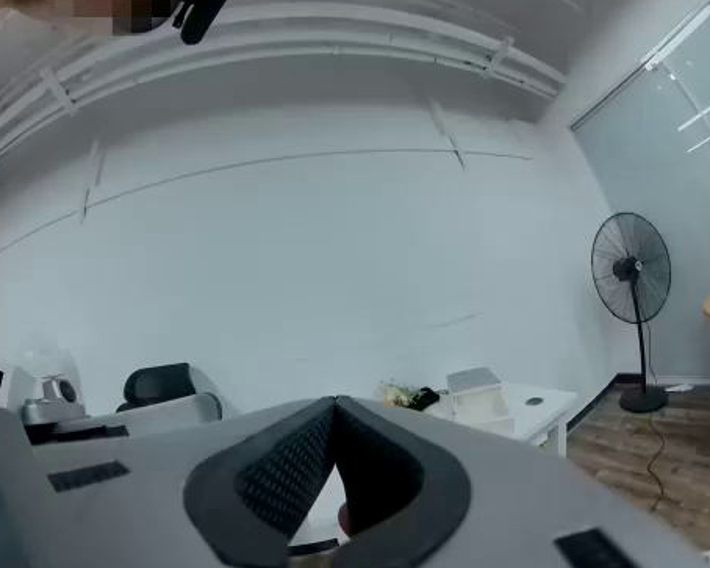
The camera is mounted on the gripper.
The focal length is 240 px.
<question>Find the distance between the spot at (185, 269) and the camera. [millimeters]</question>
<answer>That's 989 mm.</answer>
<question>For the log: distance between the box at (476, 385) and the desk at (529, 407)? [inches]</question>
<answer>It comes to 8.4 in.</answer>
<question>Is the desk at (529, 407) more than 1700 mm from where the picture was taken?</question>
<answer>no</answer>
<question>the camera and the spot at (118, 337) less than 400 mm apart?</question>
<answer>no</answer>
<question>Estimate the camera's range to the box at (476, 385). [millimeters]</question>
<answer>It's roughly 837 mm from the lens.</answer>
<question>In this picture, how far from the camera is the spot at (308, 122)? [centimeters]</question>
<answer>The spot at (308, 122) sits about 129.8 cm away.</answer>
